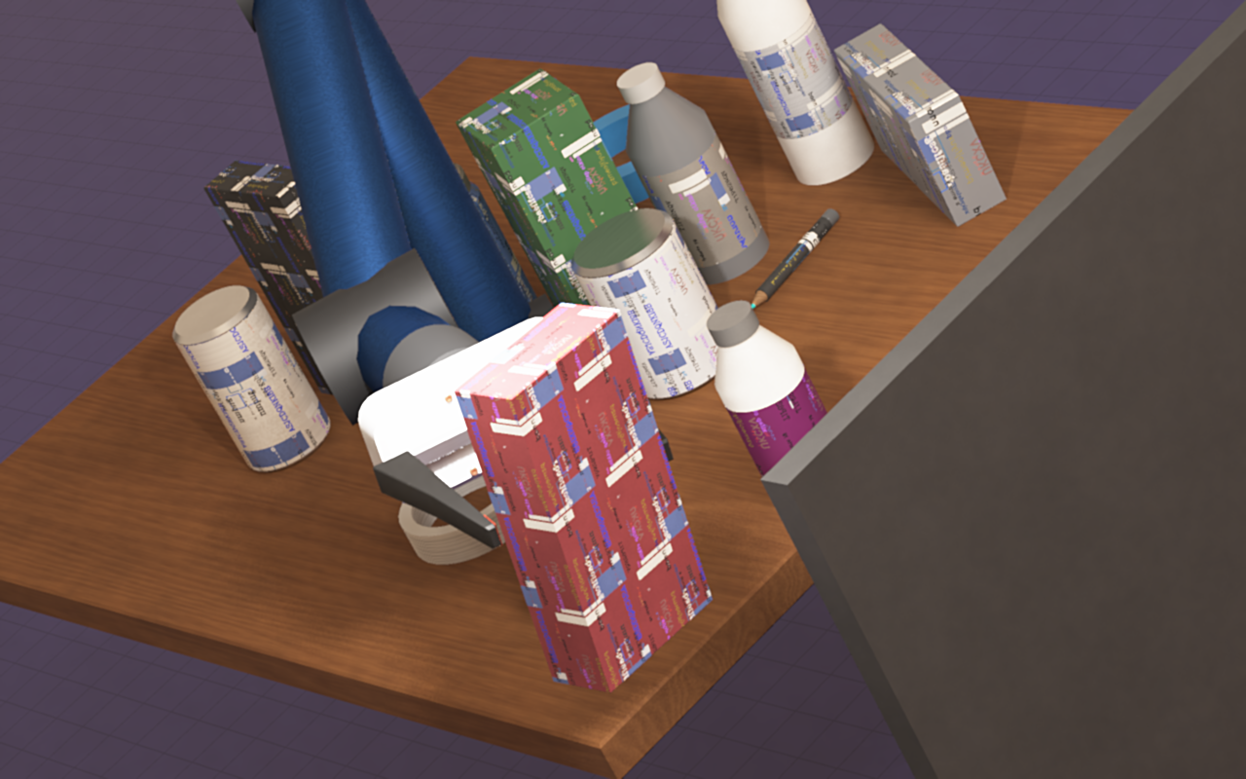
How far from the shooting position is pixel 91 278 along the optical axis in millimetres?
4868

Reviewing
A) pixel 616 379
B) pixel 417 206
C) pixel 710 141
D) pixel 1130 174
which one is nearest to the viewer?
pixel 616 379

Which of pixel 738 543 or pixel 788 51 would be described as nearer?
pixel 738 543

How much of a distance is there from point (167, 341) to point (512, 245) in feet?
0.99

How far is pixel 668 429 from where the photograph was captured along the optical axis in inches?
104.65

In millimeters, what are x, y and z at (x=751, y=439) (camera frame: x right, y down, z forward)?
(79, 31, 2484)

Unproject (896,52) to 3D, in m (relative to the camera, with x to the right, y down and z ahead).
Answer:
(0.187, -0.231, 2.763)

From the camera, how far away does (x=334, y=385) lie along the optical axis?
7.276 ft

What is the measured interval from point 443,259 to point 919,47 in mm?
2074

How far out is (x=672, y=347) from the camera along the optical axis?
104.82 inches

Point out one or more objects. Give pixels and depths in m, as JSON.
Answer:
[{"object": "bottle", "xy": [762, 385], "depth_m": 2.458}, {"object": "can", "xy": [251, 379], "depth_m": 2.807}]

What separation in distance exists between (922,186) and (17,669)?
1664mm

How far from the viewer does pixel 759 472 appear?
2511 millimetres

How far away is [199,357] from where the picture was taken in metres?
2.80

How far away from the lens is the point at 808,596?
11.844 ft

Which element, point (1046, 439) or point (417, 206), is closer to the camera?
point (1046, 439)

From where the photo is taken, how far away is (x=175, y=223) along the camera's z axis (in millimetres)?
4891

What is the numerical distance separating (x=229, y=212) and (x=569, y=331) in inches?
34.86
